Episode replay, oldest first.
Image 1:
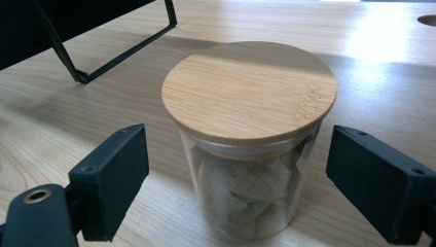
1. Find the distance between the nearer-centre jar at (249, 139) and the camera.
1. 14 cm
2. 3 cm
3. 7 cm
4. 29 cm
3.
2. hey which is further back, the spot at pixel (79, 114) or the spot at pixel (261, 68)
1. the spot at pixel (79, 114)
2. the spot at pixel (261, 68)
1.
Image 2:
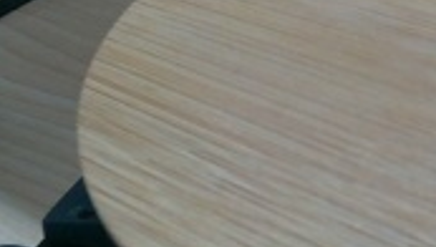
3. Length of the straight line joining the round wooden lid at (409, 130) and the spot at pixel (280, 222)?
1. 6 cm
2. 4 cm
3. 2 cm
3.
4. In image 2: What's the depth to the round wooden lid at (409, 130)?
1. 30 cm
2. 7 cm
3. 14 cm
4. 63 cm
2.
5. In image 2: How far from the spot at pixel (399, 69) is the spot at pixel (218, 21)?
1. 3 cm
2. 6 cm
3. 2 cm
1.
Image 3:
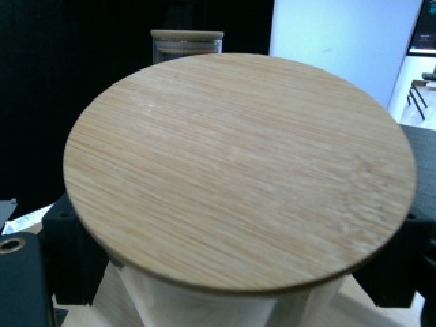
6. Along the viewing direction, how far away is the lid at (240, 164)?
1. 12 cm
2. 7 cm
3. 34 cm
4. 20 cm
2.
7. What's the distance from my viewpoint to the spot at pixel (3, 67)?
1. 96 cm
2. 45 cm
1.
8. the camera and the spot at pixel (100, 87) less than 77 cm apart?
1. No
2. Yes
1.
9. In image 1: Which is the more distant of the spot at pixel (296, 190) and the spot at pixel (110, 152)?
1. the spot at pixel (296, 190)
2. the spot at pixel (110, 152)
1.
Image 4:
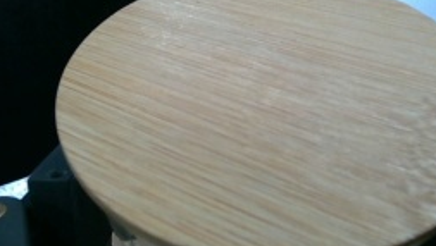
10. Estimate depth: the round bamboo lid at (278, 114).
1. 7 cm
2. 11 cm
1.
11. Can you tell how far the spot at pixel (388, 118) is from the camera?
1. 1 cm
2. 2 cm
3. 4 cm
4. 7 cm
4.
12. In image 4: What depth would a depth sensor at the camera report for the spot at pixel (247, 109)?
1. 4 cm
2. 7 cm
2.
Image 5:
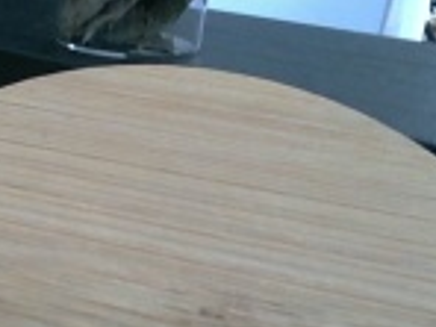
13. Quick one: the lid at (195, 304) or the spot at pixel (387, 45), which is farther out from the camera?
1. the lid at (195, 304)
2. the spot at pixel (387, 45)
2.
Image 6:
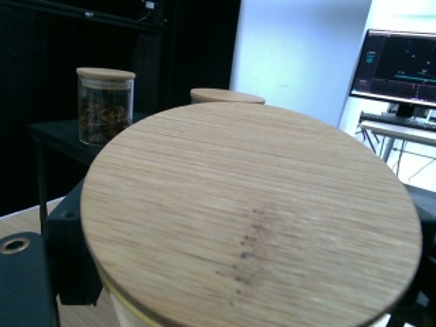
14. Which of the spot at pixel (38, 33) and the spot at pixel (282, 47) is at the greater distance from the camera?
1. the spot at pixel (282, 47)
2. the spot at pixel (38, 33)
1.
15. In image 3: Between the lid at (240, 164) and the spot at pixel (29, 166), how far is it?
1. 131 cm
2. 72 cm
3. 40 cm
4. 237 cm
1.
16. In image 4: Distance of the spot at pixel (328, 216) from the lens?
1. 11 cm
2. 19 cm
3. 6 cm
3.
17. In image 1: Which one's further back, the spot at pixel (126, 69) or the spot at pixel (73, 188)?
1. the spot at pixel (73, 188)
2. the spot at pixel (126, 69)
2.
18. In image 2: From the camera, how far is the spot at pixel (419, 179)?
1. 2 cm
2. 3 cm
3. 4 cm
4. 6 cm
4.
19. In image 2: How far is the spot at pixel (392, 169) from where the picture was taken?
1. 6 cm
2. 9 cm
1.
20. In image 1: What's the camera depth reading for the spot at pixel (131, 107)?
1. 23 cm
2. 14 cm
1.
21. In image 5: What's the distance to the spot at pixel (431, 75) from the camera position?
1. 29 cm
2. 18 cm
1.
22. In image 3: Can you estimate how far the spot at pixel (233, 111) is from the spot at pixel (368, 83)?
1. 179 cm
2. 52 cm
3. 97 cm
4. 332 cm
1.
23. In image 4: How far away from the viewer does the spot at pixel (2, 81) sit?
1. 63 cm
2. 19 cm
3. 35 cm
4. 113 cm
4.
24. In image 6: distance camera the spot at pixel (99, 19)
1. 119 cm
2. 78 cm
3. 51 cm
1.
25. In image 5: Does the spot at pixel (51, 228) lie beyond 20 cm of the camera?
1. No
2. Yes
1.
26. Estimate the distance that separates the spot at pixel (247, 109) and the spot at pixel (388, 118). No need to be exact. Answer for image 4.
3 cm
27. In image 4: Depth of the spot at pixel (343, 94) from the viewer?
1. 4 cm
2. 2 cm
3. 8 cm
3.
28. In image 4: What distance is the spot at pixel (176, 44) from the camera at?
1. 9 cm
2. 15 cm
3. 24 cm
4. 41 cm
1.
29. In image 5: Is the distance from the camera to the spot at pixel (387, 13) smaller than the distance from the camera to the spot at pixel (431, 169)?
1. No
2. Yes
1.
